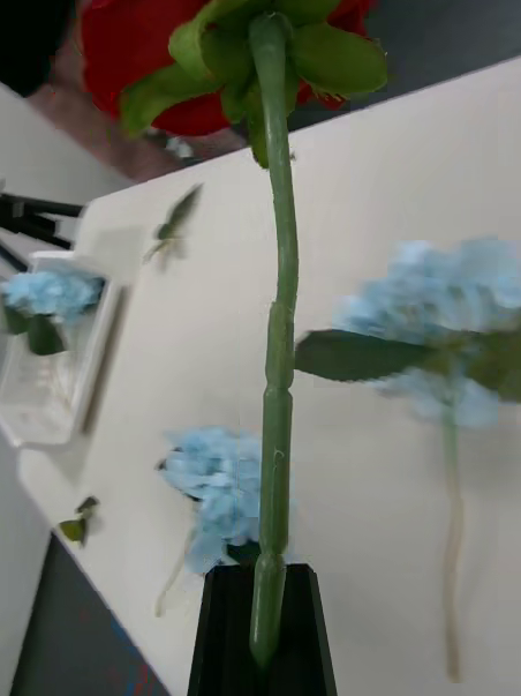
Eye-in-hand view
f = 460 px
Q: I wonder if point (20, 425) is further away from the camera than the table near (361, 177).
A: Yes.
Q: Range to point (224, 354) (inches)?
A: 23.9 inches.
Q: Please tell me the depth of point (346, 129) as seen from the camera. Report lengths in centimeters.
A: 52.9 centimeters.
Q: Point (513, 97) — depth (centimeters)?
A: 38.8 centimeters.
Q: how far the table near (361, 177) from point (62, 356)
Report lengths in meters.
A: 0.791 meters.
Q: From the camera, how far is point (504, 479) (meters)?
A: 0.332 meters.
